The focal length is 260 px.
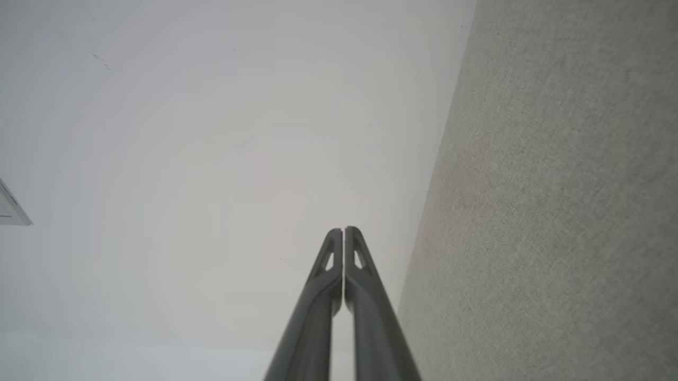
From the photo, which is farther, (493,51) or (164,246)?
(164,246)

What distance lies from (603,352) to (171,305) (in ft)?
2.847

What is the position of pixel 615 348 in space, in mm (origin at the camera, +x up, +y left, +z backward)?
(-82, -142, -125)

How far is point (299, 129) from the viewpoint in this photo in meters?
0.534

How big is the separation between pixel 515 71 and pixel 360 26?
0.337 m

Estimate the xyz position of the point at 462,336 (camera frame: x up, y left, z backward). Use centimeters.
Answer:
(-16.0, -13.4, -27.7)

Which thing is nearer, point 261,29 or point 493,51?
point 493,51

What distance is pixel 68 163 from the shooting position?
527mm

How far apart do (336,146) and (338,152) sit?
13 millimetres

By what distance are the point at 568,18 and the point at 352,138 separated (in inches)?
16.07

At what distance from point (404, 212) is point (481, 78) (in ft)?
1.327

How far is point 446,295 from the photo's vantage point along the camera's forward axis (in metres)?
0.322

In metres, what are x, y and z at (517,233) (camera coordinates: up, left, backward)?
(-0.035, -0.137, -0.198)

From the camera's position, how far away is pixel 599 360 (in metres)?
0.133

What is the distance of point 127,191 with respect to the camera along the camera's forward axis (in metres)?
0.567

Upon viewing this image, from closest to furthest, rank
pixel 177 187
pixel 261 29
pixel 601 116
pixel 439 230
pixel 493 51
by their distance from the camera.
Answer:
pixel 601 116
pixel 493 51
pixel 439 230
pixel 261 29
pixel 177 187

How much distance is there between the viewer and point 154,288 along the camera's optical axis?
2.248 ft

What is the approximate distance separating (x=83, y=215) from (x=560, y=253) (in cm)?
83.5

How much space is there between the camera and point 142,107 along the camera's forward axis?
1.631 ft

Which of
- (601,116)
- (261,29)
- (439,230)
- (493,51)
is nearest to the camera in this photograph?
(601,116)

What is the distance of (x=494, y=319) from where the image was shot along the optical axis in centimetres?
22.3

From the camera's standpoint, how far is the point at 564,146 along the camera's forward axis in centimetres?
16.0
